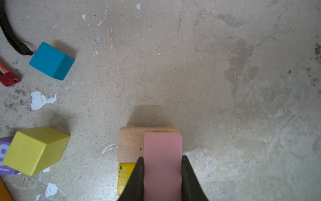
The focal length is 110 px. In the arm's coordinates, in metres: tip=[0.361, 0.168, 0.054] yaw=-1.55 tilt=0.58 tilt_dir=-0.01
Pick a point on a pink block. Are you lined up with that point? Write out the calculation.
Pink block: pixel (162, 144)
Going straight down, the gripper lands at: (158, 164)
Offset right in the picture ≈ 0.002 m
Offset up in the picture ≈ 0.018 m
Picture right, in the arm's axes = (cos(yaw), sin(yaw)) = (cos(-1.55), sin(-1.55)) = (0.021, -1.000)
Picture up, in the arm's axes = (-sin(yaw), cos(yaw)) = (1.000, 0.021)
Move = offset right · picture right + offset up · picture up = 0.002 · (0.021, -1.000) + 0.018 · (1.000, 0.021) = (0.018, -0.002) m
Goal = tip + move = (0.361, 0.168) + (0.018, -0.002) = (0.379, 0.166) m
Length of the move = √(0.018² + (-0.002)²) = 0.018 m
Lined up (within 0.02 m)? 0.018 < 0.02, so yes
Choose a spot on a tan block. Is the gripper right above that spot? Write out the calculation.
Tan block: pixel (130, 144)
Going straight down, the gripper lands at: (158, 164)
Offset right in the picture ≈ -0.028 m
Offset up in the picture ≈ 0.013 m
Picture right, in the arm's axes = (cos(yaw), sin(yaw)) = (cos(-1.55), sin(-1.55)) = (0.021, -1.000)
Picture up, in the arm's axes = (-sin(yaw), cos(yaw)) = (1.000, 0.021)
Move = offset right · picture right + offset up · picture up = -0.028 · (0.021, -1.000) + 0.013 · (1.000, 0.021) = (0.012, 0.028) m
Goal = tip + move = (0.361, 0.168) + (0.012, 0.028) = (0.373, 0.196) m
Length of the move = √(0.012² + 0.028²) = 0.030 m
Lined up (within 0.02 m)? 0.030 ≥ 0.02, so no
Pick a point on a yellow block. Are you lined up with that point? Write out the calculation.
Yellow block: pixel (125, 172)
Going straight down, the gripper lands at: (158, 164)
Offset right in the picture ≈ -0.032 m
Offset up in the picture ≈ -0.011 m
Picture right, in the arm's axes = (cos(yaw), sin(yaw)) = (cos(-1.55), sin(-1.55)) = (0.021, -1.000)
Picture up, in the arm's axes = (-sin(yaw), cos(yaw)) = (1.000, 0.021)
Move = offset right · picture right + offset up · picture up = -0.032 · (0.021, -1.000) + (-0.011) · (1.000, 0.021) = (-0.012, 0.032) m
Goal = tip + move = (0.361, 0.168) + (-0.012, 0.032) = (0.349, 0.200) m
Length of the move = √((-0.012)² + 0.032²) = 0.034 m
Lined up (within 0.02 m)? 0.034 ≥ 0.02, so no
